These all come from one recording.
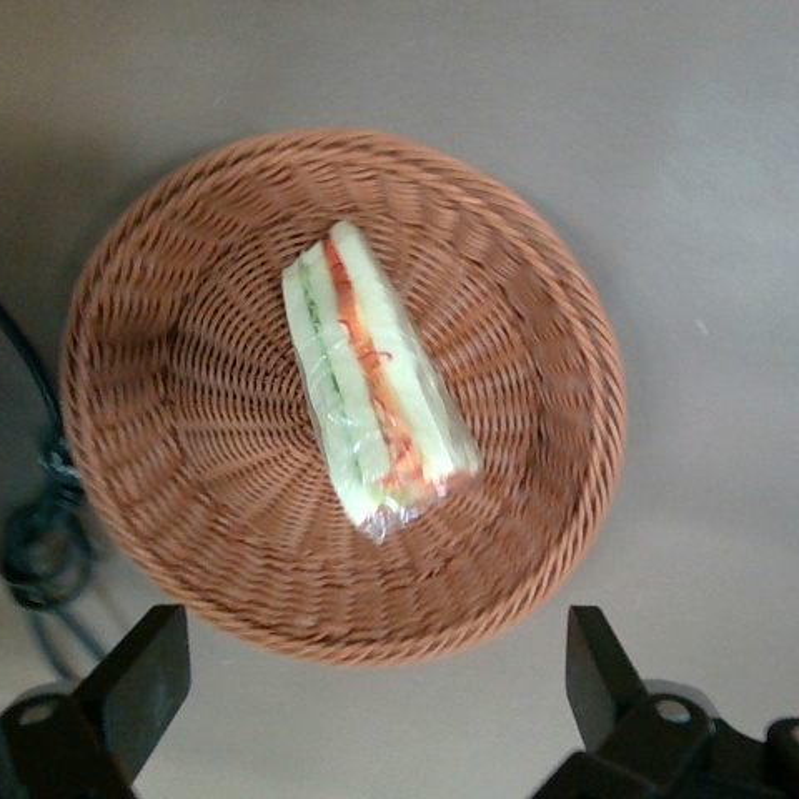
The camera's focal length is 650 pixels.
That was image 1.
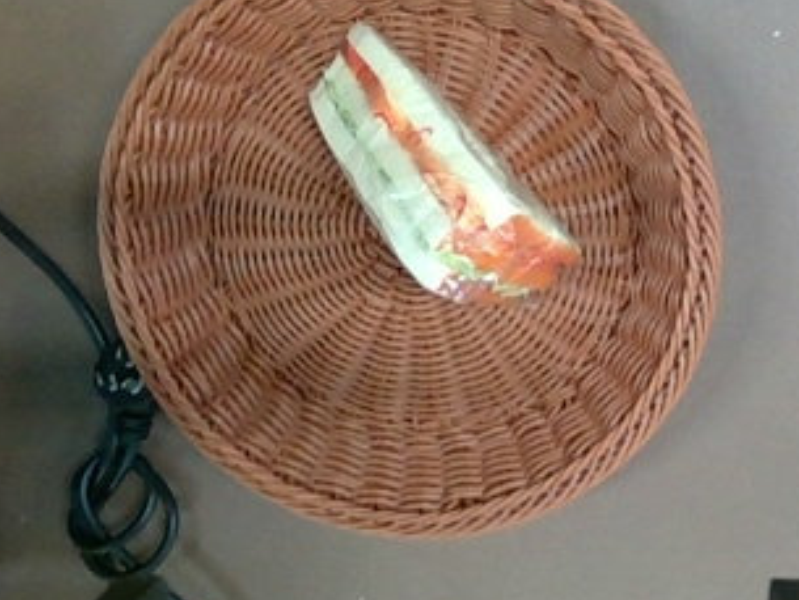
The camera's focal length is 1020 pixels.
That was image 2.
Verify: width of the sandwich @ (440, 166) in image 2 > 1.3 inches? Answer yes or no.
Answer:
yes
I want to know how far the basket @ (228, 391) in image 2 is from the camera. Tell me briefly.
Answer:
From where the picture was taken, the basket @ (228, 391) in image 2 is about 20.4 inches away.
